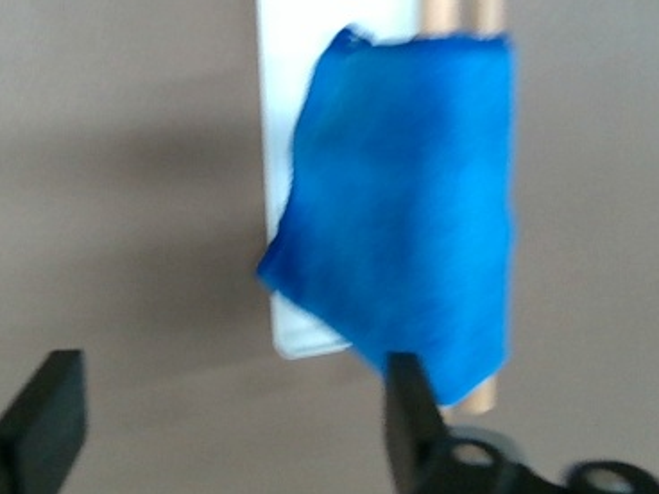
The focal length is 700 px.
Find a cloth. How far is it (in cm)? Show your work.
Pixel: (389, 246)
Opposite edges: (381, 371), (391, 43)
Size in the image = √((391 − 381)² + (371 − 43)²) = 328 px
Physical size ≈ 14.2 cm
Distance = focal length × physical size ÷ size in the image = 700 × 14.2 ÷ 328 = 30.3 cm
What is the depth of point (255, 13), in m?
0.39
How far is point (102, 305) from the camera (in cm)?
37.6
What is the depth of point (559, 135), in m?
0.45
